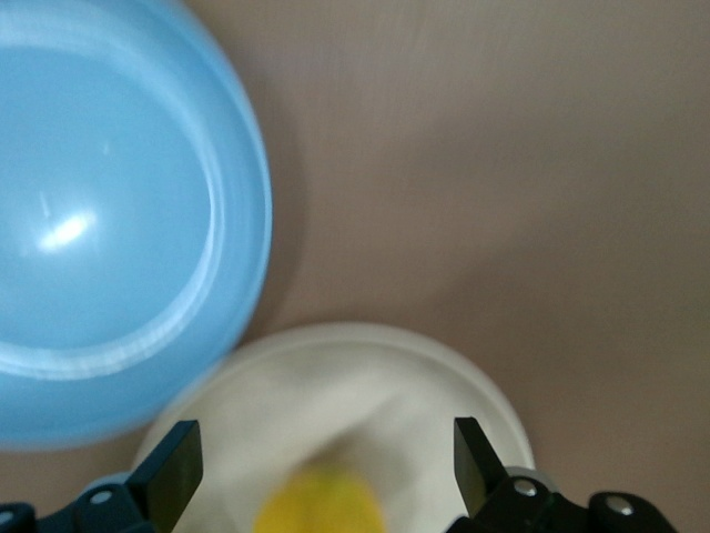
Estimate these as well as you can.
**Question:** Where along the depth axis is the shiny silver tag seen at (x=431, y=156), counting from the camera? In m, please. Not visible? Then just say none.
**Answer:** none

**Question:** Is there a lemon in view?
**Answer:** Yes.

